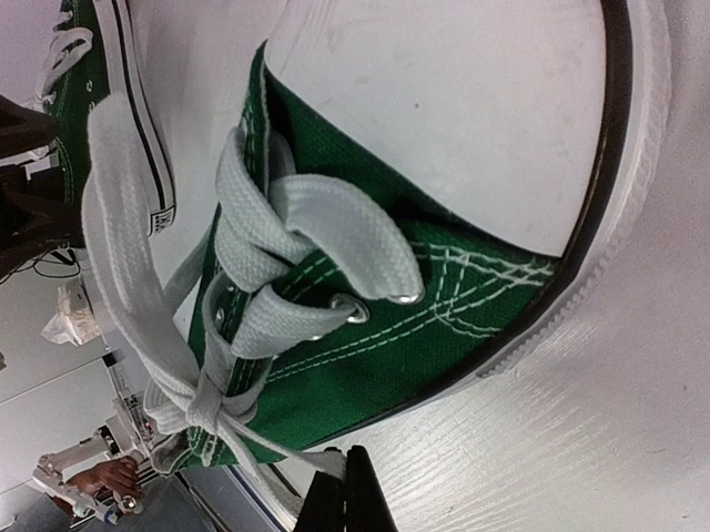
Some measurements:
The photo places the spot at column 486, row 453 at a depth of 12 cm.
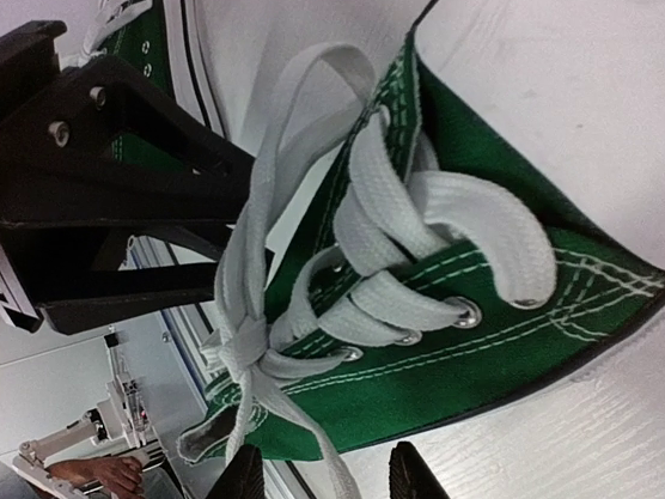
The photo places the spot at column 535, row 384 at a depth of 9 cm.
